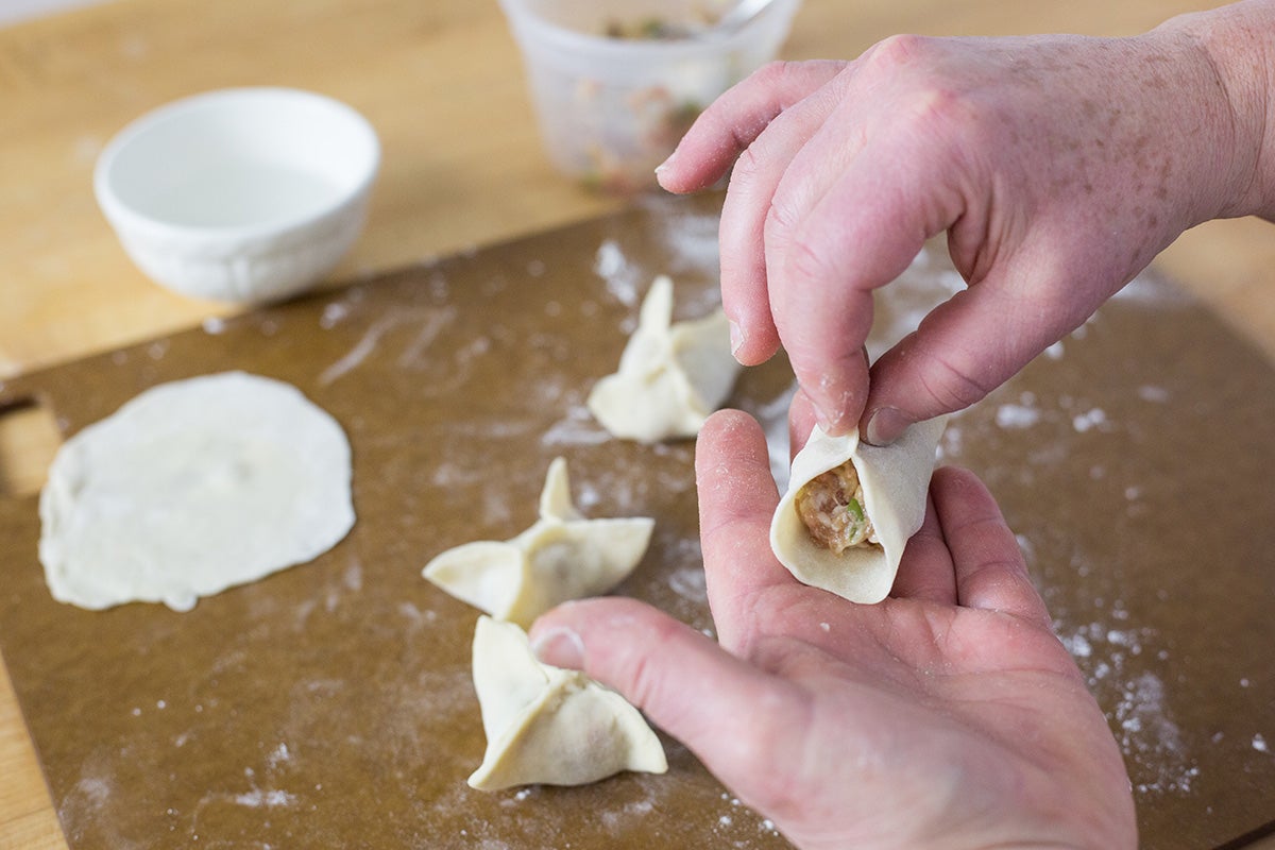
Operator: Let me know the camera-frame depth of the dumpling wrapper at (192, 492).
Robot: Roughly 20.0 in
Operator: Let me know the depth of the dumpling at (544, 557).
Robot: Roughly 18.8 in
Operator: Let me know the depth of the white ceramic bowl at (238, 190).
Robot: Roughly 23.1 in
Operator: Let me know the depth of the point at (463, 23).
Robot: Roughly 27.7 in
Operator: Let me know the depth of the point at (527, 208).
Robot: Roughly 24.1 in
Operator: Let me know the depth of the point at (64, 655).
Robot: Roughly 18.5 in
